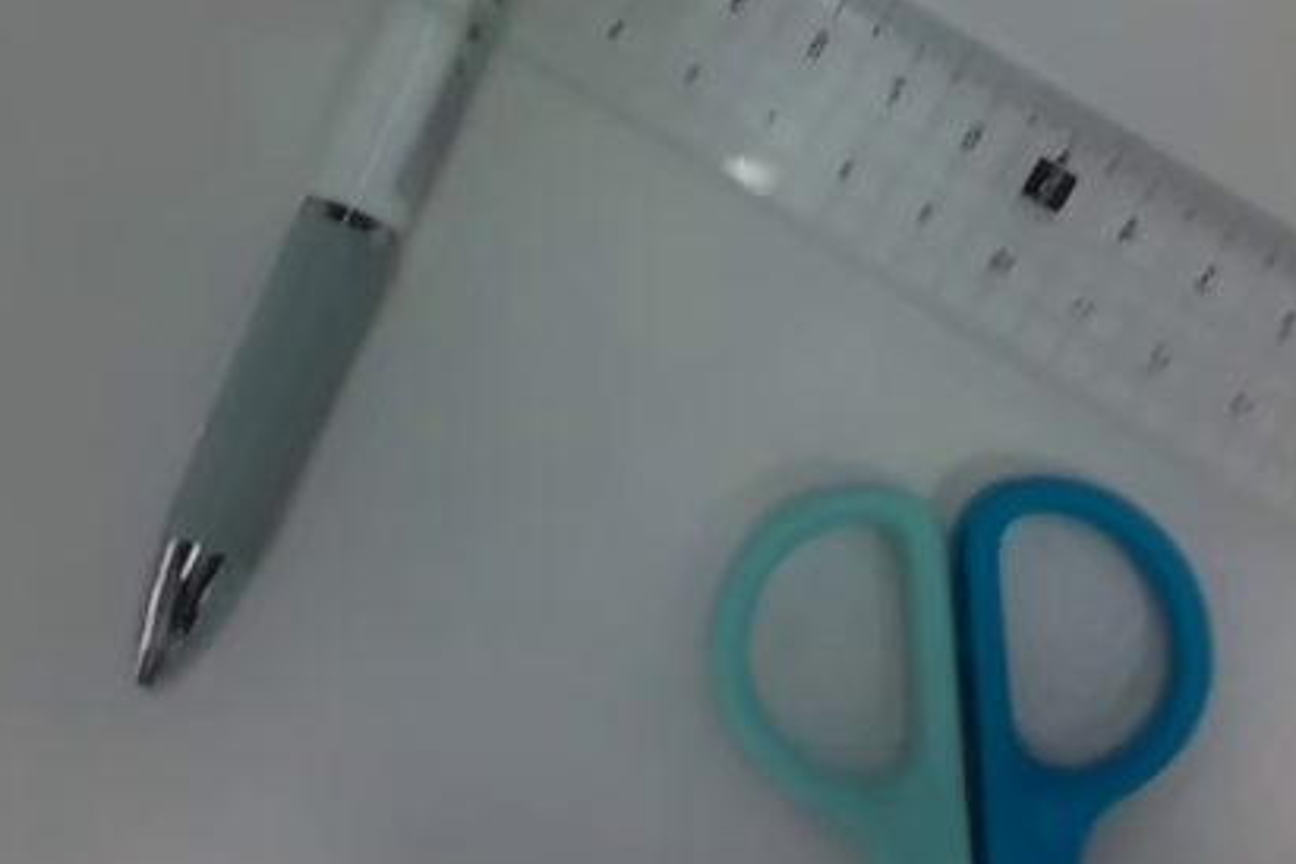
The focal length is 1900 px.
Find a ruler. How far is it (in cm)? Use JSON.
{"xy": [925, 156], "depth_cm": 21.4}
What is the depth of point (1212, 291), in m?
0.21
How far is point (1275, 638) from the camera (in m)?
0.20
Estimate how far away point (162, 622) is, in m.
0.21
